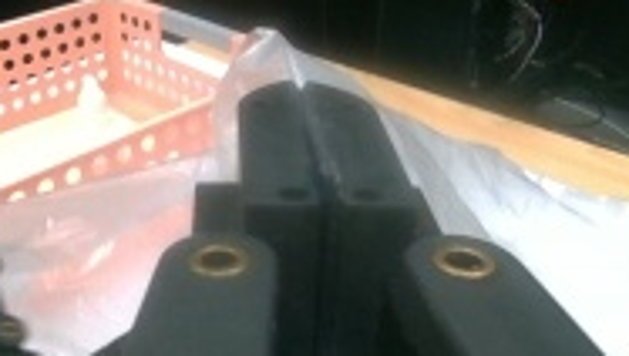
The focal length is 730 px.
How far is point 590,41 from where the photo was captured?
2010 millimetres

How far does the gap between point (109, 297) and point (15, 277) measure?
0.046 metres

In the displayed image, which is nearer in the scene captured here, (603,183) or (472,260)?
(472,260)

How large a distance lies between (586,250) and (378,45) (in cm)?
122.8

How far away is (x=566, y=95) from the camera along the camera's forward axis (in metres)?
2.037

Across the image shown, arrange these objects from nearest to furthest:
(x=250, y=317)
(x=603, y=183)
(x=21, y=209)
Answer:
(x=250, y=317) < (x=21, y=209) < (x=603, y=183)

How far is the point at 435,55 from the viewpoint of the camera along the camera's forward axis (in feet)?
5.631

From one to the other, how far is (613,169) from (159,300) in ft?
1.648

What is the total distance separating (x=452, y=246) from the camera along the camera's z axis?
0.077 m

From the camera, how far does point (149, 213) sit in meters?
0.380

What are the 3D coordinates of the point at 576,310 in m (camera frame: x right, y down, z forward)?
(0.124, 0.063, 0.370)

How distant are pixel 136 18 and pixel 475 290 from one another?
513mm

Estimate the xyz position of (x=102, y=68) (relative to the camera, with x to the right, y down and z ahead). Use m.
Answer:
(-0.171, -0.088, 0.573)

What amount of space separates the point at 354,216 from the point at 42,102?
20.08 inches

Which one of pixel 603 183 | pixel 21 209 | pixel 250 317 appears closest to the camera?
pixel 250 317

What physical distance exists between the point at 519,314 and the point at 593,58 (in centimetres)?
210.6

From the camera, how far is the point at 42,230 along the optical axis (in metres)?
0.343

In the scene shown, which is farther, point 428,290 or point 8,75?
point 8,75

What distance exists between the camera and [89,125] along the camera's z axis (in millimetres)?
536

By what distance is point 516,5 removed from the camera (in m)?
1.917

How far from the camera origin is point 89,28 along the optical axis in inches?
21.69

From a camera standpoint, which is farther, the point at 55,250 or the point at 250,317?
the point at 55,250

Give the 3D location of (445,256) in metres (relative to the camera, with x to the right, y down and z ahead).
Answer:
(0.013, 0.008, 0.076)
